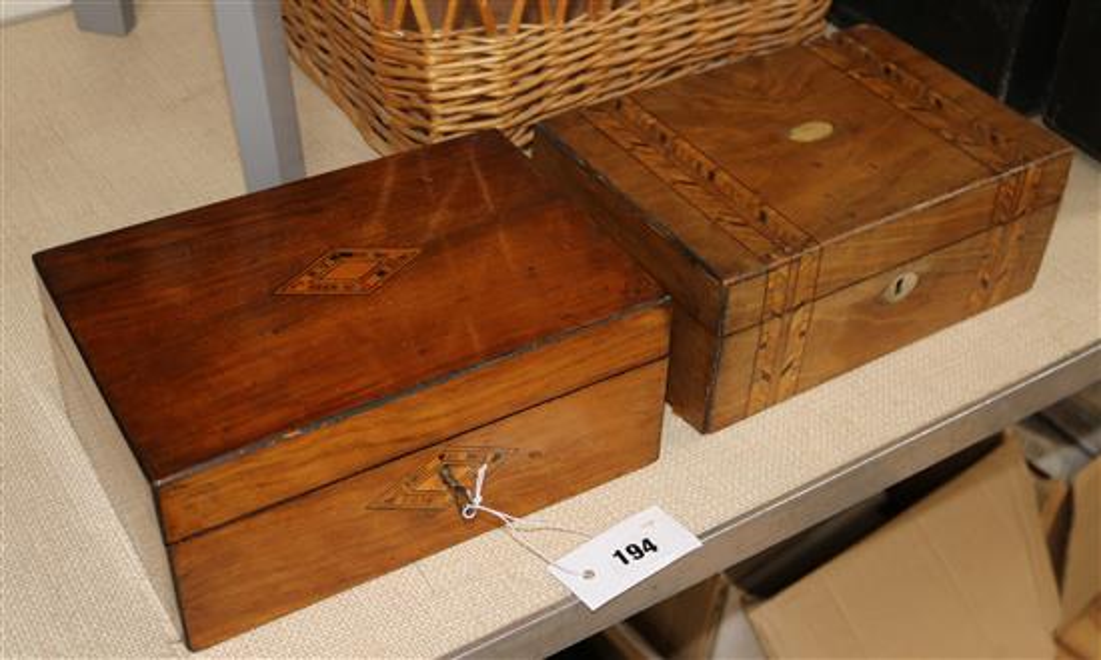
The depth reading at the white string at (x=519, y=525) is 45.7 in.
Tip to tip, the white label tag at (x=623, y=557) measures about 2.7 in.
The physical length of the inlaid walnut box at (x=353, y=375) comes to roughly 11.7 in.
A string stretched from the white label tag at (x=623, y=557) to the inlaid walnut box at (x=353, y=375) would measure 7.0 in.
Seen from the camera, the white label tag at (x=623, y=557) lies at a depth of 45.1 in.
